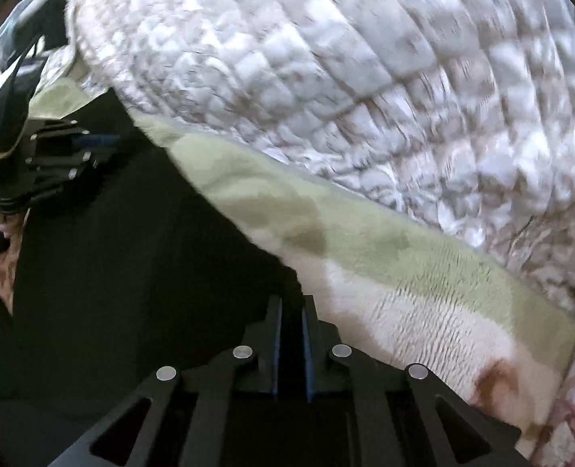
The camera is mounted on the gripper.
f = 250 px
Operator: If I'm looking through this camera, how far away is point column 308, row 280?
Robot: Around 12.8 centimeters
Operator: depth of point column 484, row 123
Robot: Around 11.9 centimeters
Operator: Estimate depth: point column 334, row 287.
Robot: Around 12.6 centimeters
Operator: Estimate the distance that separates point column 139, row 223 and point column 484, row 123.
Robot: Around 24.8 centimeters
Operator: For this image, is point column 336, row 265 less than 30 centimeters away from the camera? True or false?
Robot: True
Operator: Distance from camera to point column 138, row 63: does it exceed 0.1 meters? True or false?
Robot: True
